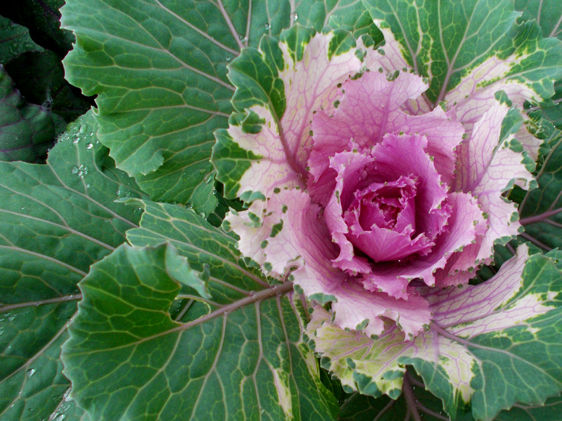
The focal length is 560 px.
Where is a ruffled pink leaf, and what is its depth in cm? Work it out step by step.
Location: (318, 265)
Edge pixels: (231, 212), (415, 334)
Span in the image = √((415 - 231)² + (334 - 212)²) = 221 px
Actual span ≈ 10.6 cm
Depth = focal length × actual span / span in the image = 560 × 10.6 / 221 = 26.9 cm
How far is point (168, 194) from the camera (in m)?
0.354
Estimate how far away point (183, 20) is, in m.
0.327
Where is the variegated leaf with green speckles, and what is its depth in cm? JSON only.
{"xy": [469, 342], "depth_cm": 26.9}
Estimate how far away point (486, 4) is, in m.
0.309
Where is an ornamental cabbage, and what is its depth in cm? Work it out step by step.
Location: (385, 204)
Edge pixels: (285, 32), (503, 404)
Span in the image = √((503 - 285)² + (404 - 32)²) = 431 px
Actual span ≈ 22.4 cm
Depth = focal length × actual span / span in the image = 560 × 22.4 / 431 = 29.1 cm
